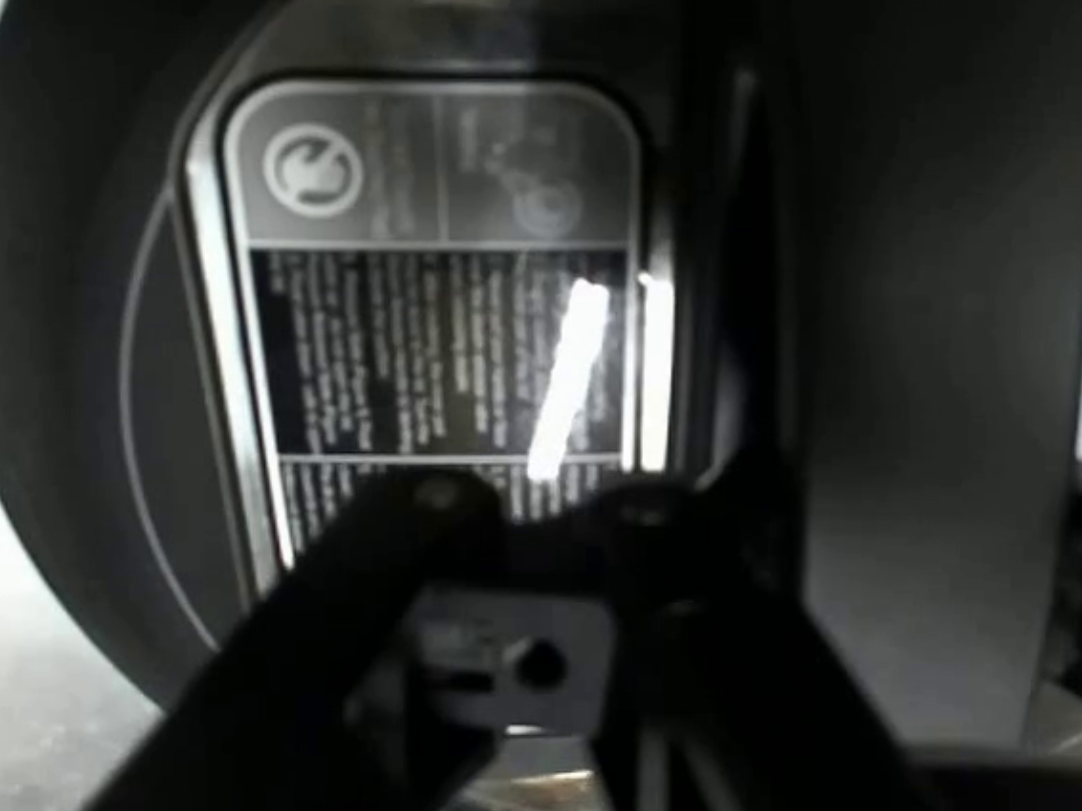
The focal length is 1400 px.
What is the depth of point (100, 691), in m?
0.321
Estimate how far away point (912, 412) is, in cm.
13.1
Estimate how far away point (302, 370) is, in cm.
16.5
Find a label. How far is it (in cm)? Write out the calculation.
Location: (436, 222)
Endpoints: (245, 325), (635, 275)
Apparent size = √((635 - 245)² + (325 - 275)²) = 393 px
Physical size ≈ 4.6 cm
Depth = focal length · physical size / apparent size = 1400 · 4.6 / 393 = 16.4 cm
